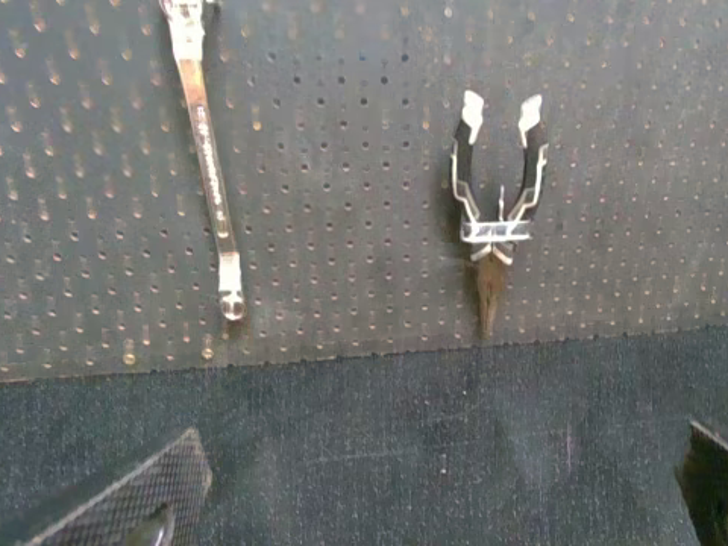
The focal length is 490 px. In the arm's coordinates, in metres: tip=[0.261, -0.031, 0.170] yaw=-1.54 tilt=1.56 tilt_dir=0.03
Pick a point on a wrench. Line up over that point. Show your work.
Wrench: at (207, 152)
Where the gripper would land: below the image
Gap right in the image ≈ -0.143 m
Gap up in the image ≈ 0.204 m
Image right, in the arm's axes = (cos(yaw), sin(yaw)) = (cos(-1.54), sin(-1.54)) = (0.031, -1.000)
Image up, in the arm's axes = (-sin(yaw), cos(yaw)) = (1.000, 0.031)
Move = gap right × image right + gap up × image up = -0.143 × (0.031, -1.000) + 0.204 × (1.000, 0.031) = (0.200, 0.149) m
New position = tip + move = (0.261, -0.031) + (0.200, 0.149) = (0.461, 0.118) m
Length of the move = √(0.200² + 0.149²) = 0.249 m
Already lined up (within 0.02 m)? 0.249 ≥ 0.02, so no
